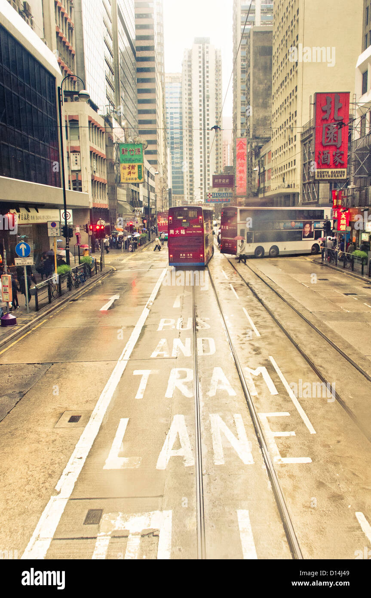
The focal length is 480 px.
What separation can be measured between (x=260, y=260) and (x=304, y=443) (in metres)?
34.2

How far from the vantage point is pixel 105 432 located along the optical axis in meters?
8.77

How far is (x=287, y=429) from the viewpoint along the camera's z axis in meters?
8.65

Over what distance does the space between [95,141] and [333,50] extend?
34344mm

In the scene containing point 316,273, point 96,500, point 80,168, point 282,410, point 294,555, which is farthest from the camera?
point 80,168

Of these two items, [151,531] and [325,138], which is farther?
[325,138]

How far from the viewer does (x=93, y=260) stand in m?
35.7

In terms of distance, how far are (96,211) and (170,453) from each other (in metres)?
56.3

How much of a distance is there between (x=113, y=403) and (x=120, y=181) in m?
55.0

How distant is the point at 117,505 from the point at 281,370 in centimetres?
650

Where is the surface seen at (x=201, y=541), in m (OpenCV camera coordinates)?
(0.19, 2.85, 5.61)

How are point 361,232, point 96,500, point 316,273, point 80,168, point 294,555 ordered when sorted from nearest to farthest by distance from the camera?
1. point 294,555
2. point 96,500
3. point 316,273
4. point 361,232
5. point 80,168

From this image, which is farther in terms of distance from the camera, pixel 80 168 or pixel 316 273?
pixel 80 168

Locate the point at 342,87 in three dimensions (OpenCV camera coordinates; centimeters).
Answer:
(2166, -2914, 6569)

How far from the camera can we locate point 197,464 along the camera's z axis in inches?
294

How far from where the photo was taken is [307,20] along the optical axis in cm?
6431

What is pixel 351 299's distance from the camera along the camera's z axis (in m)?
22.0

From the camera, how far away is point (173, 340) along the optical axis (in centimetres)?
1509

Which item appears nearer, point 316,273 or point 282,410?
point 282,410

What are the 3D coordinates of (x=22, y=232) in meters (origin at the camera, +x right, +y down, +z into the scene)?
(-11.25, -4.61, 32.88)

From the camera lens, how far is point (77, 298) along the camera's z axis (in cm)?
2425

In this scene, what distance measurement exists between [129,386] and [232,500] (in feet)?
16.5

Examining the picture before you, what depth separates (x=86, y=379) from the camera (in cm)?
1167
